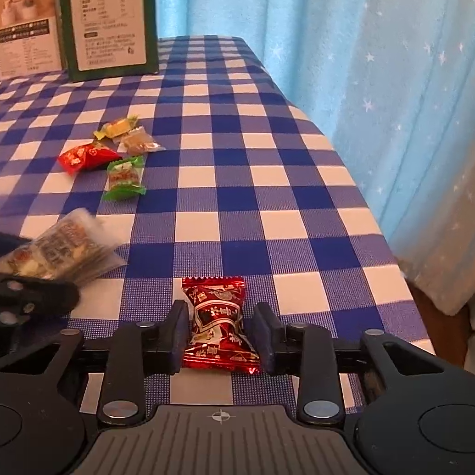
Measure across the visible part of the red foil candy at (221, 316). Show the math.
Physical size ≈ 4.1 cm
Edges: (221, 277), (221, 368)
Size in the image = 368 − 277 = 91 px
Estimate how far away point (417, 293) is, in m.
1.093
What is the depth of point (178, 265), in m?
0.198
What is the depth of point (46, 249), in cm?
17.5
